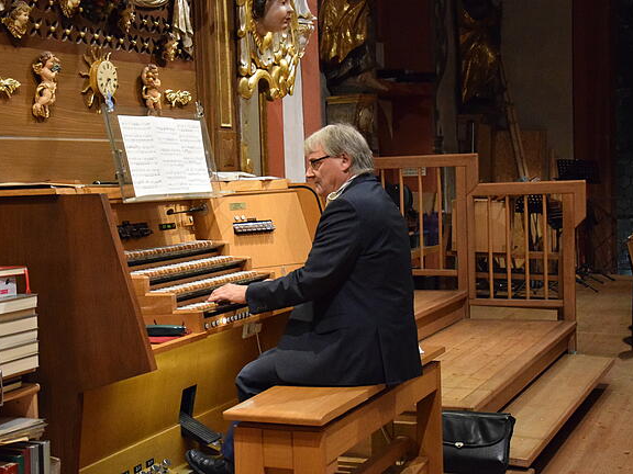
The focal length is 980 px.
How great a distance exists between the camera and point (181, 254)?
159 inches

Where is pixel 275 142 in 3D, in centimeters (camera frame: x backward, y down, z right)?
(-598, -58, -25)

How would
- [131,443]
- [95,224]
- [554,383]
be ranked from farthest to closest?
[554,383], [131,443], [95,224]

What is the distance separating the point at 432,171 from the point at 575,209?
495 cm

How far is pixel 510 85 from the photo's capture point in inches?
549

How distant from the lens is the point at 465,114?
1281 centimetres

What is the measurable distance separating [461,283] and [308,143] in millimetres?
4097

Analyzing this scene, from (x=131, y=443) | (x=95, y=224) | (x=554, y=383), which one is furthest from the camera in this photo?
(x=554, y=383)

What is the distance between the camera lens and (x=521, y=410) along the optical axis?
5227 millimetres

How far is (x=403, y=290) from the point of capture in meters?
3.44

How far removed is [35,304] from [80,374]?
11.7 inches

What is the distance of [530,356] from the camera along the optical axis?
5844 mm

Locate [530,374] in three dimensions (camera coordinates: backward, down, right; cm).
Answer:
(-582, 81, 125)

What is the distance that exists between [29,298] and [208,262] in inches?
43.3

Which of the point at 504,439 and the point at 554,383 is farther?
the point at 554,383

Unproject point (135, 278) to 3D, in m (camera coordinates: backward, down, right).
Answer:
(-3.56, 0.15, -0.66)

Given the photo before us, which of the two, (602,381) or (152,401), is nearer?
(152,401)

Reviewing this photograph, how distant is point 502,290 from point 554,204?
3.48ft

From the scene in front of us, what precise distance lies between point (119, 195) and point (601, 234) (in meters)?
10.3

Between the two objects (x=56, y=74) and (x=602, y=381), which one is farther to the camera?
(x=602, y=381)

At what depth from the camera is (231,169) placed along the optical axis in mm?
5053

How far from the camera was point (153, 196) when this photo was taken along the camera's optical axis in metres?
3.84

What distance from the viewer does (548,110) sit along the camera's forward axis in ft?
44.8
